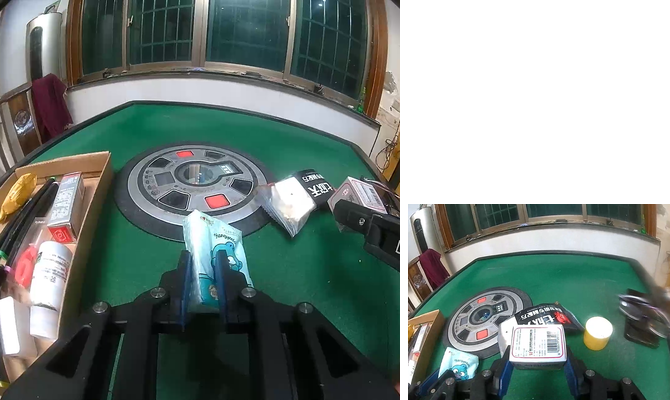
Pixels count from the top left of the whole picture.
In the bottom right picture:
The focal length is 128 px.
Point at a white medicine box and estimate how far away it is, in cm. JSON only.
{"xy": [539, 344], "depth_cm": 10.1}
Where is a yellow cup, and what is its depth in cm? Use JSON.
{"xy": [597, 334], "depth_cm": 15.2}
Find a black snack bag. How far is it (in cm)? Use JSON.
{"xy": [550, 317], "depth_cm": 17.2}
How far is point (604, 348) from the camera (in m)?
0.169
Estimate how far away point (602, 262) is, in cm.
39.2
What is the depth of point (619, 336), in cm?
17.8
